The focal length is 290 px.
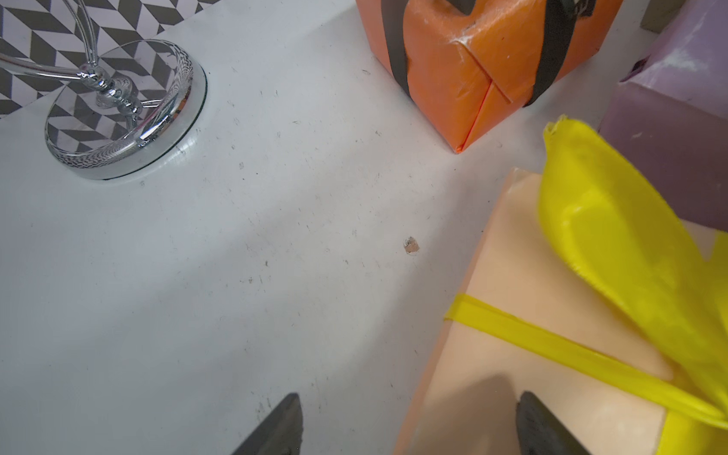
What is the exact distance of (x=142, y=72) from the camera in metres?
0.299

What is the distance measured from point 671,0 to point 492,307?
0.866ft

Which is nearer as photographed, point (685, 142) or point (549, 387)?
point (549, 387)

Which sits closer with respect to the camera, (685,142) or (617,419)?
(617,419)

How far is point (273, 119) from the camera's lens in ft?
0.868

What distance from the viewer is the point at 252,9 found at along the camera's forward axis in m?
0.340

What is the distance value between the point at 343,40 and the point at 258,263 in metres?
0.214

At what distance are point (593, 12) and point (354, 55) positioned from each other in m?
0.183

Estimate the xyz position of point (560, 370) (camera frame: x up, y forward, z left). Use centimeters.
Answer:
(-4.5, 9.2, -6.6)

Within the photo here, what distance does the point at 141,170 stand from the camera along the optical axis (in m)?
0.280

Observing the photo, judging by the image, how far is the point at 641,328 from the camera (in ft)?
0.294

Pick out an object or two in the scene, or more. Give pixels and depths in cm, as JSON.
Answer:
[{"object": "lilac box", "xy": [708, 115], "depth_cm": 11.0}, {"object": "white table", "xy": [225, 281], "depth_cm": 21.4}, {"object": "bow-tied yellow ribbon", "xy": [627, 246], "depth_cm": 9.1}, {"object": "peach box", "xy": [530, 317], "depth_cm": 10.0}, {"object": "orange gift box", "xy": [472, 66], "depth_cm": 15.2}]

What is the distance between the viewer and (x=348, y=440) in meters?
0.158

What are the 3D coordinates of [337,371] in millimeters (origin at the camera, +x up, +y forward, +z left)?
(-80, 173, 15)

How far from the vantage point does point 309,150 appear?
24.1 cm

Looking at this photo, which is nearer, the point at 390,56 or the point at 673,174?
the point at 673,174

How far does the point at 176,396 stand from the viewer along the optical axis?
0.629 ft

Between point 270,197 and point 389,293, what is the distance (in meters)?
0.119
